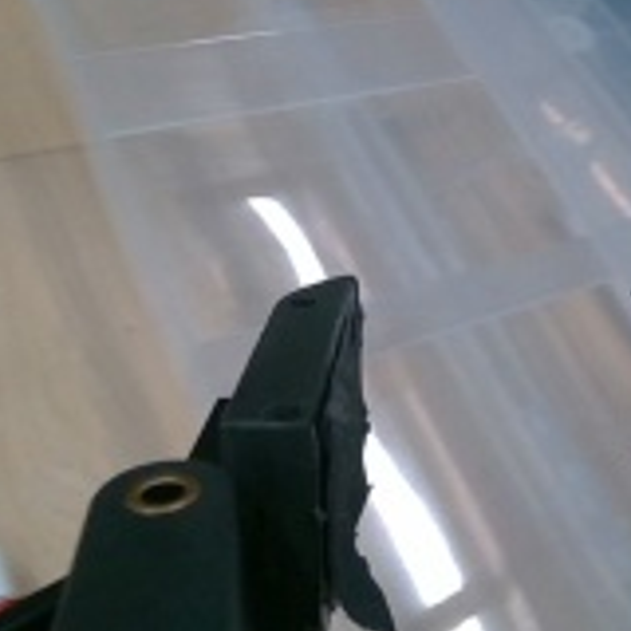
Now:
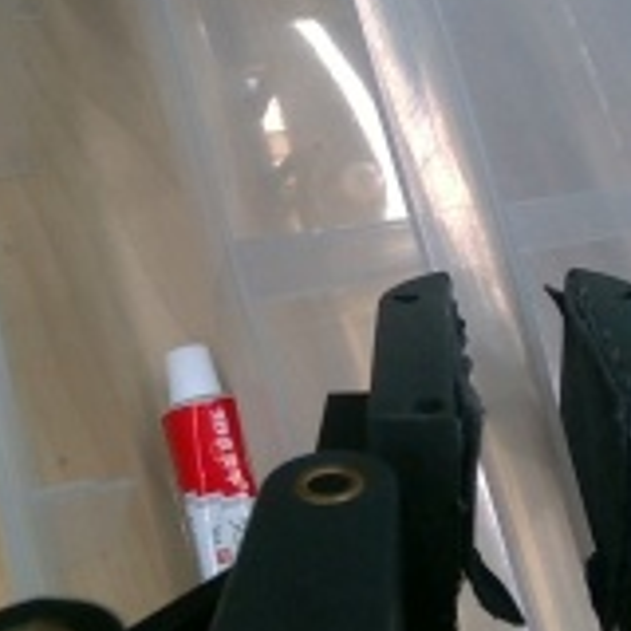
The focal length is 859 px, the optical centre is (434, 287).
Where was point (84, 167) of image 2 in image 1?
out of view
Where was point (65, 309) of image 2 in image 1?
out of view
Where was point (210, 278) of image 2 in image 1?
[7, 479]
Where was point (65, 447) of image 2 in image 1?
out of view
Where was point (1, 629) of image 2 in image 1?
on the gripper
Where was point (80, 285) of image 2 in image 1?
out of view
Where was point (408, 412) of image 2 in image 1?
on the gripper
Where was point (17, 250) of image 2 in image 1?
out of view
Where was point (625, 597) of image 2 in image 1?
on the gripper
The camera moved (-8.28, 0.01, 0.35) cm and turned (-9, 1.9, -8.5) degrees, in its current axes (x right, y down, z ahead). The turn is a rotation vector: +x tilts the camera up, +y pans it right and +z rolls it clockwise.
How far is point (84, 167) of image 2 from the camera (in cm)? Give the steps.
Match in image 1: out of view, so can't triangulate
Estimated depth ≈ 27.9 cm
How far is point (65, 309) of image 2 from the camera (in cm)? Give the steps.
Match in image 1: out of view, so can't triangulate
Estimated depth ≈ 25.9 cm
